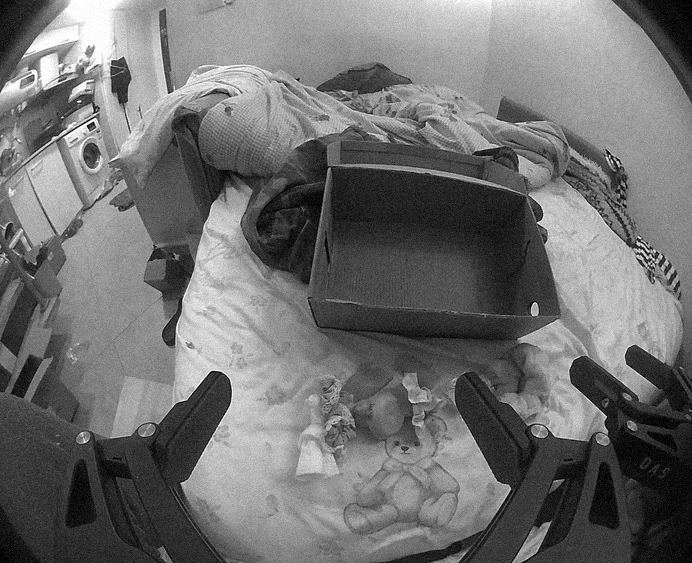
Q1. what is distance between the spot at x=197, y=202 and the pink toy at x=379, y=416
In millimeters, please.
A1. The Euclidean distance from the spot at x=197, y=202 to the pink toy at x=379, y=416 measures 633 mm.

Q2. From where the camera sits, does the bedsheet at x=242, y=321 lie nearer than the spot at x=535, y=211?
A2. yes

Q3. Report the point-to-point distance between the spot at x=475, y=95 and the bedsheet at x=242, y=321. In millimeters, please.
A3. Taking depth into account, the spot at x=475, y=95 and the bedsheet at x=242, y=321 are 2082 mm apart.

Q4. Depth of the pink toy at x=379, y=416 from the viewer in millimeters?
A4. In camera coordinates, the pink toy at x=379, y=416 has a depth of 222 mm.

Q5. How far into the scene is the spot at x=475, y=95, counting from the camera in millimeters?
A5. In this image, the depth of the spot at x=475, y=95 is roughly 1337 mm.

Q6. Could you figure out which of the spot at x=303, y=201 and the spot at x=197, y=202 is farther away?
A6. Between the spot at x=303, y=201 and the spot at x=197, y=202, the more distant from the lens is the spot at x=197, y=202.

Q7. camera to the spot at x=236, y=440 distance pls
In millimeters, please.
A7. The spot at x=236, y=440 sits 226 mm from the camera.

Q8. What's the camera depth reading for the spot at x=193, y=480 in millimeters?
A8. Seen from the camera, the spot at x=193, y=480 lies at a depth of 191 mm.

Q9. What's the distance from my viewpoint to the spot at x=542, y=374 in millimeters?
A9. The photo places the spot at x=542, y=374 at a depth of 218 mm.

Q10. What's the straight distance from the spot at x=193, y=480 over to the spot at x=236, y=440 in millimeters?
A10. The spot at x=236, y=440 lies at a distance from the spot at x=193, y=480 of about 71 mm.

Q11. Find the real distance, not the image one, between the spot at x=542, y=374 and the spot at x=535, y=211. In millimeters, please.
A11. The segment joining the spot at x=542, y=374 and the spot at x=535, y=211 has a length of 330 mm.

